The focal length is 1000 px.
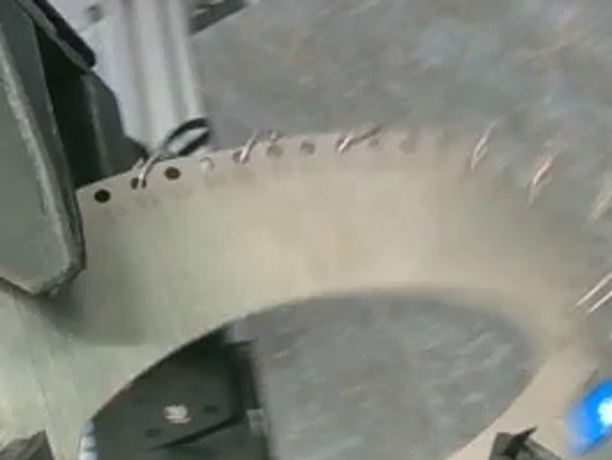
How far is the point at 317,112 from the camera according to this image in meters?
0.68

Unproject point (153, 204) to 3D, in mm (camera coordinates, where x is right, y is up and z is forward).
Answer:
(-34, 5, 225)

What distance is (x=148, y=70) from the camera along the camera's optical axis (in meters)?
0.77

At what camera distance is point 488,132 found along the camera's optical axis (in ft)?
2.00

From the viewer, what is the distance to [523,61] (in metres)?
0.63

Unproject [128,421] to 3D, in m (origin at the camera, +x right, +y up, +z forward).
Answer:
(-0.109, -0.118, 0.600)

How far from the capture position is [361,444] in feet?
1.76

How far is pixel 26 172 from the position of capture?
231mm

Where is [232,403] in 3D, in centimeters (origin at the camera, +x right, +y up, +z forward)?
(-4.3, -10.2, 57.7)

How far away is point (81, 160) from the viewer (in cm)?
26.3

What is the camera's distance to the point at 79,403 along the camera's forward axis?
0.22 m

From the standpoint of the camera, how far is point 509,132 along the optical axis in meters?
0.60
